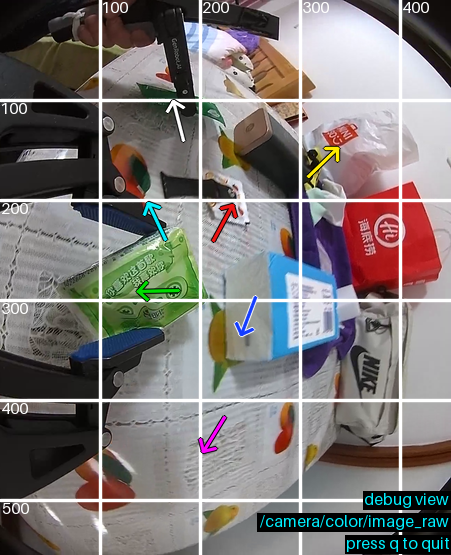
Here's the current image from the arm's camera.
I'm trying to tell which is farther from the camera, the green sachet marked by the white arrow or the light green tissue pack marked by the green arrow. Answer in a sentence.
The green sachet is deeper.
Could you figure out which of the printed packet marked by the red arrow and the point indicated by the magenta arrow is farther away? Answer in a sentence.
It's the printed packet marked by the red arrow.
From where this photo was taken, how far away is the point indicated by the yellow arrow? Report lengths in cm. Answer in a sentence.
That's 40.6 centimetres.
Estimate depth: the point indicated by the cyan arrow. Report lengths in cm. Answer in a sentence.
I'd say 16.6 centimetres.
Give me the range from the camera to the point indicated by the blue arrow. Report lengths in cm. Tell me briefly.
Estimated at 18.2 centimetres.
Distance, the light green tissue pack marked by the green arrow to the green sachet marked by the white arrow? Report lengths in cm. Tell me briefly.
About 21.7 centimetres apart.
